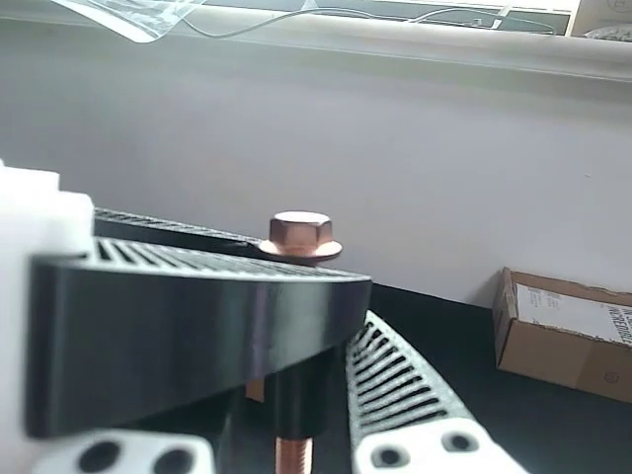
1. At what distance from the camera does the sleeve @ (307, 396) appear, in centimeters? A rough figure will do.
12 centimeters.
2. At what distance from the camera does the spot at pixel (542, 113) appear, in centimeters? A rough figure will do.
41 centimeters.
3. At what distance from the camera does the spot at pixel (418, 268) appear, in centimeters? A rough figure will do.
50 centimeters.
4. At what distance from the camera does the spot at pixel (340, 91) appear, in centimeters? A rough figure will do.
46 centimeters.
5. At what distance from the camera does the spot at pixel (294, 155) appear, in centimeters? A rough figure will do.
50 centimeters.
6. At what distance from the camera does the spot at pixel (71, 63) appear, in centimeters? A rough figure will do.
54 centimeters.
